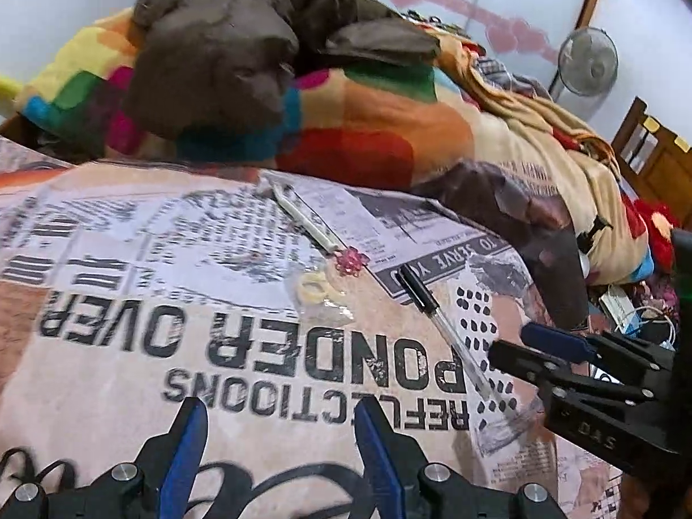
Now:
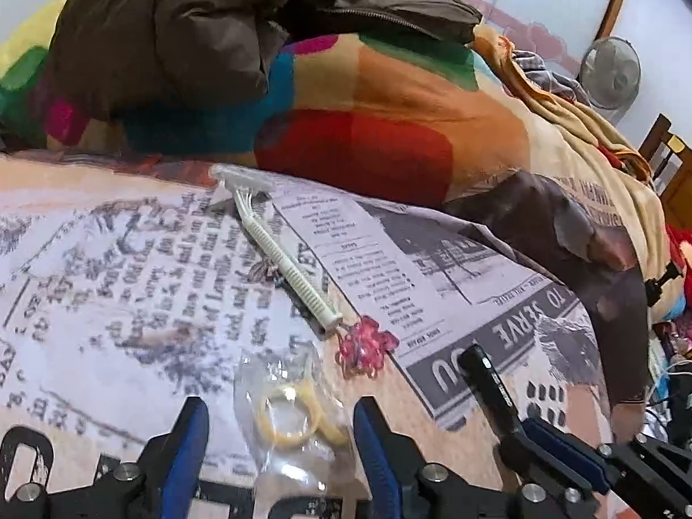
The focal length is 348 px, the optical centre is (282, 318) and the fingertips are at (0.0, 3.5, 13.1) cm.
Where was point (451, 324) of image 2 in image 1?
[403, 253]
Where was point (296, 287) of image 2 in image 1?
[312, 234]
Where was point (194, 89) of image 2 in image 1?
[239, 121]
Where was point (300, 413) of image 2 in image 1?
[320, 289]
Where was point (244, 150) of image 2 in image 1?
[268, 157]
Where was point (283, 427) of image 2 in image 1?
[311, 294]
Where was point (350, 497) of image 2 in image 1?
[348, 329]
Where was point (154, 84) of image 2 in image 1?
[213, 117]
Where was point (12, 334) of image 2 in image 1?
[146, 262]
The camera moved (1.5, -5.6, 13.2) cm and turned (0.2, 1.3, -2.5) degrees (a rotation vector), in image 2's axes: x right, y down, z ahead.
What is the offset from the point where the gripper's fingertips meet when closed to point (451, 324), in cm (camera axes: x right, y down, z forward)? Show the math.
In image 1: (403, 253)
Lens distortion: too large to triangulate
Estimated depth: about 17.0 cm
Right of the camera: about 9.0 cm
Down from the camera: about 0.3 cm
Offset = (right, down, depth) - fingertips = (9.0, 0.3, 17.0) - (0.0, 3.5, 13.1) = (9.0, -3.2, 3.9) cm
Would the fingertips close on that exact spot? no
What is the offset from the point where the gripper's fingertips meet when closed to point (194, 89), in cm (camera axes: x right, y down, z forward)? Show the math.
In image 1: (239, 121)
Lens distortion: too large to triangulate
Estimated depth: about 18.8 cm
Right of the camera: about -5.8 cm
Down from the camera: about -15.0 cm
Offset = (right, down, depth) - fingertips = (-5.8, -15.0, 18.8) - (0.0, 3.5, 13.1) = (-5.8, -18.5, 5.7) cm
Would the fingertips close on that exact spot? no
